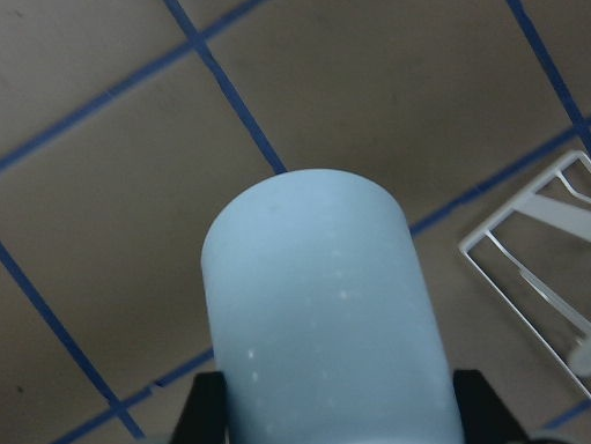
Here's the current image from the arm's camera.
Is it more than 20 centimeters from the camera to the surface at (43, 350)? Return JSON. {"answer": true}
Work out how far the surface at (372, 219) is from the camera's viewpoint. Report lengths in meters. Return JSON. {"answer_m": 0.157}
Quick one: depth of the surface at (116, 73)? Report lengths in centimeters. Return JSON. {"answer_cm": 44.1}
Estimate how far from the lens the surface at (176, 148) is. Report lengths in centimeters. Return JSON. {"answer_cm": 45.4}
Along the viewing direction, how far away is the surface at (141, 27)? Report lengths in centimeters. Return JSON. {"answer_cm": 43.5}
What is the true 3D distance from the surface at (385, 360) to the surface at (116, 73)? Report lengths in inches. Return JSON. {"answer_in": 15.3}
